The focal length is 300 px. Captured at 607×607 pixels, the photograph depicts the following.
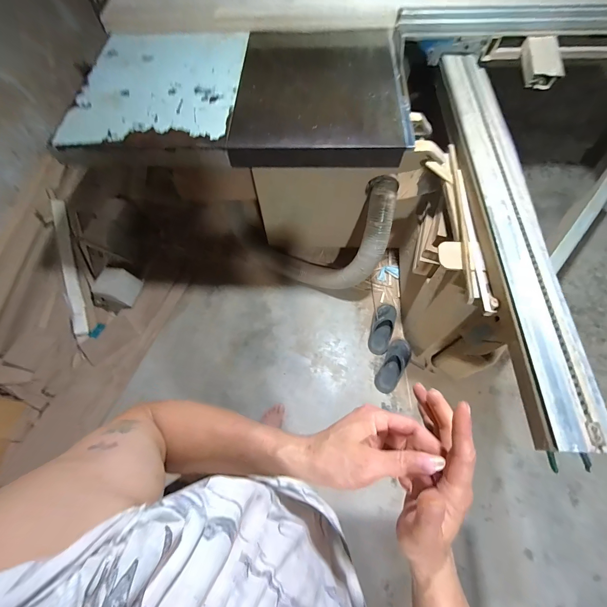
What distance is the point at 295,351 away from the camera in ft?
5.086

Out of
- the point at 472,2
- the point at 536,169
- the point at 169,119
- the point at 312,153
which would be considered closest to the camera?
the point at 312,153

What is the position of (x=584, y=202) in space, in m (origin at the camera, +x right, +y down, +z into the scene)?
(1.503, -0.540, 1.582)

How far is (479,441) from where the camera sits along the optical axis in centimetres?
134.3

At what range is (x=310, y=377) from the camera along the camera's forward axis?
4.872 ft

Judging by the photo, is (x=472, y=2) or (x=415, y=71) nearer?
(x=472, y=2)

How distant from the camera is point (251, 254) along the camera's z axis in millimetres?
2076

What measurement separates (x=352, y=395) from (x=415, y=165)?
1.078 metres

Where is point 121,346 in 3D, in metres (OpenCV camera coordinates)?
(-1.008, 0.238, 1.640)

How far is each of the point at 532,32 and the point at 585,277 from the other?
1221 millimetres

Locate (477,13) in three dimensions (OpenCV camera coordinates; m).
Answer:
(0.692, -1.153, 1.176)

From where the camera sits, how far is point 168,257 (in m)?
1.834

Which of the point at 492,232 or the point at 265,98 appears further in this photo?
the point at 265,98

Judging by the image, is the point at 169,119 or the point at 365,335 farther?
the point at 365,335

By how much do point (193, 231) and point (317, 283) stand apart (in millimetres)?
860

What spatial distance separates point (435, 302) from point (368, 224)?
45.0cm

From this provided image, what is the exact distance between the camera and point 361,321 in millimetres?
1674

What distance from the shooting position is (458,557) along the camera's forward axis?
3.918 feet

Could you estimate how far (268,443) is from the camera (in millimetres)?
322

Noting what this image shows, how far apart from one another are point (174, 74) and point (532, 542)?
7.736 feet

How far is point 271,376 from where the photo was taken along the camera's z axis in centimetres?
151.0

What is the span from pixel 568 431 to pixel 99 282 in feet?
6.780

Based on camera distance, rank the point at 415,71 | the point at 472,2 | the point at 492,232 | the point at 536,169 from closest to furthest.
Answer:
1. the point at 492,232
2. the point at 472,2
3. the point at 415,71
4. the point at 536,169
